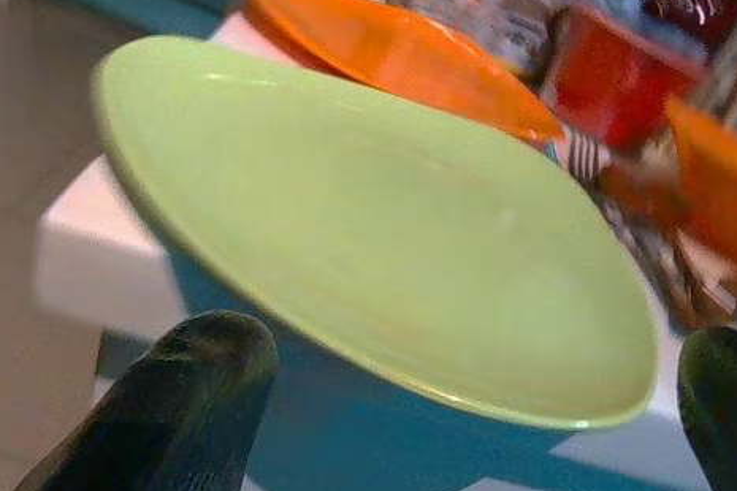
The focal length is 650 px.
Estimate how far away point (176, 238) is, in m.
0.17
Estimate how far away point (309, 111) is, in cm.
29.7
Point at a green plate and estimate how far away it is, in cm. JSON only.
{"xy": [397, 228], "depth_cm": 25.8}
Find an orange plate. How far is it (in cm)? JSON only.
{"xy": [324, 26], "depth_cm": 43.4}
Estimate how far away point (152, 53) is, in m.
0.24
